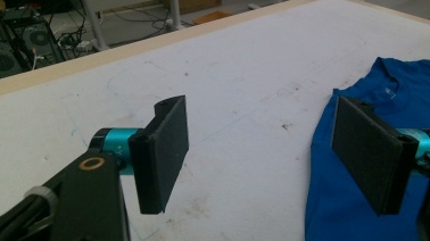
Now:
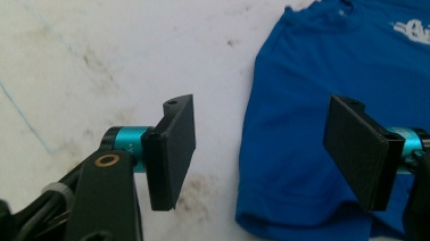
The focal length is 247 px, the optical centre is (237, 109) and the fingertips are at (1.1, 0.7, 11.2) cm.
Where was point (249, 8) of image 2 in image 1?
[299, 88]
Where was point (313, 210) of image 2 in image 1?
out of view
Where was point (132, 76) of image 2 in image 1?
[202, 163]
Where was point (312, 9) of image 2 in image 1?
[358, 87]
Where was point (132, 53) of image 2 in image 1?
[200, 139]
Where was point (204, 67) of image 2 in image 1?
[263, 153]
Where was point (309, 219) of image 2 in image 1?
out of view
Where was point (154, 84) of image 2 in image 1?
[222, 172]
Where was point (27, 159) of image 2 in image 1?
out of view
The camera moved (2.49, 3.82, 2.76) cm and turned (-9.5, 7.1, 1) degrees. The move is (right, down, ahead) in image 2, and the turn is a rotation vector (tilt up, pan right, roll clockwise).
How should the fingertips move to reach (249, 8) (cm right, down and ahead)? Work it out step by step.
In image 1: (299, 88)
Lens distortion: small
Corrected for the turn = (299, 88) rotated by (9.5, -7.1, -1) degrees = (268, 46)
Shift in y = 46 - 8 = 38 px
Pixels from centre = 46 - 109 = -63 px
Depth = (focal length · move down - pixels from centre · move ahead) / shift = (247 · 3.82 - (-63) · 2.76) / 38 = (943.54 - (-173.88)) / 38 = 1117.42 / 38 = 29.4 cm
Right of the camera = (x - centre x) · depth / focal length = (249 - 237) · 29.4 / 247 = 1.4 cm
Down from the camera = (y - centre y) · depth / focal length = (8 - 109) · 29.4 / 247 = -12.0 cm
From the fingertips = (right, down, depth) - fingertips = (1.4, -12.0, 29.4) - (1.1, 0.7, 11.2) = (0.3, -12.7, 18.2) cm
Would closing now pinch that exact spot? no
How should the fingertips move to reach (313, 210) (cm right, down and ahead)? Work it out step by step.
In image 1: out of view, so can't triangulate
Depth ≈ 13.7 cm
Right of the camera = (x - centre x) · depth / focal length = (313 - 237) · 13.7 / 247 = 4.2 cm
Down from the camera = (y - centre y) · depth / focal length = (210 - 109) · 13.7 / 247 = 5.6 cm
From the fingertips = (right, down, depth) - fingertips = (4.2, 5.6, 13.7) - (1.1, 0.7, 11.2) = (3.1, 4.9, 2.5) cm
Would closing now pinch that exact spot? no
